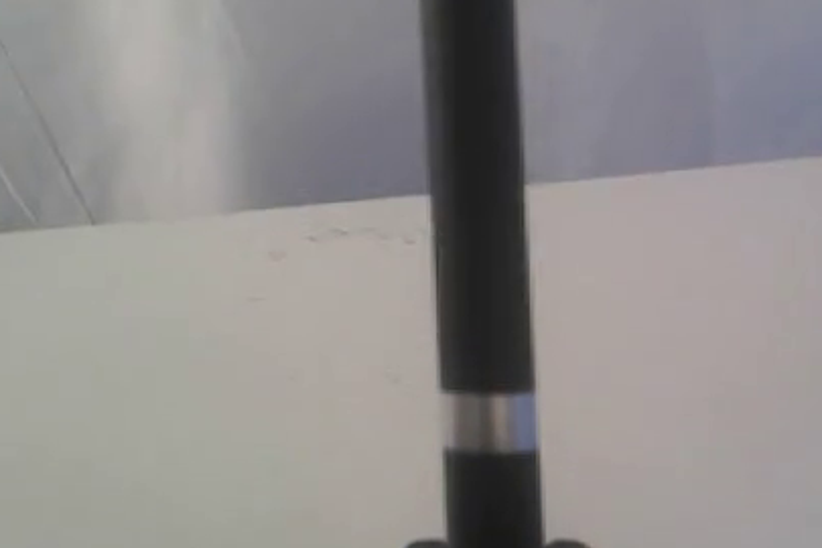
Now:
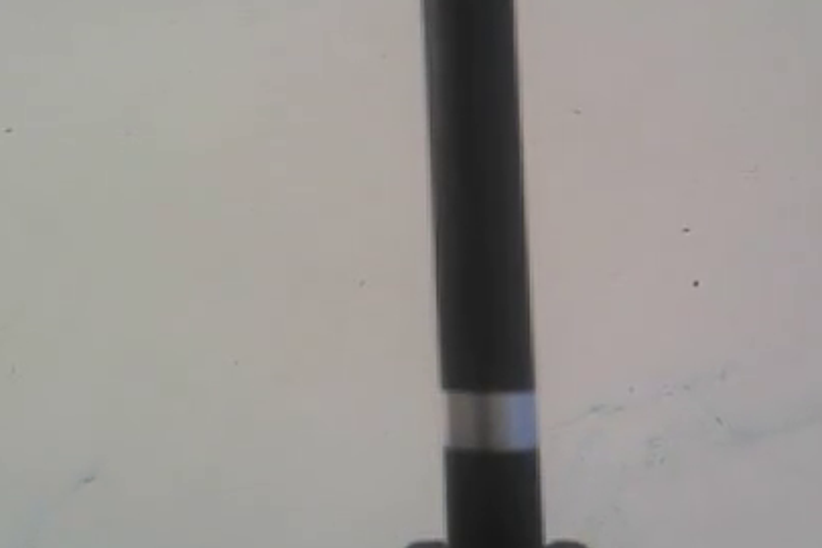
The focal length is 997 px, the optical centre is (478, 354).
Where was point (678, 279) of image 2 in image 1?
hidden
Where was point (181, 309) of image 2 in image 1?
out of view
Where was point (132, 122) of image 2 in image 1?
out of view
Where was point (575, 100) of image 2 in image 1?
[391, 373]
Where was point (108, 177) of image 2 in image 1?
out of view
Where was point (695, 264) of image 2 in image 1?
hidden
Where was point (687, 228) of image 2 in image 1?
hidden
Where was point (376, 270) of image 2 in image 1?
[213, 546]
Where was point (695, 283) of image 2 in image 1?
hidden
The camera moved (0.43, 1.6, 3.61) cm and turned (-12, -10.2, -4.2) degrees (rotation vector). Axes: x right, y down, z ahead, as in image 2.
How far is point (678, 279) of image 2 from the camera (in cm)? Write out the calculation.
Same point in image 1: hidden, so can't triangulate
Estimated depth ≈ 31.4 cm
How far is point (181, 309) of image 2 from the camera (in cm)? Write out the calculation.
Same point in image 1: out of view, so can't triangulate
Estimated depth ≈ 37.9 cm
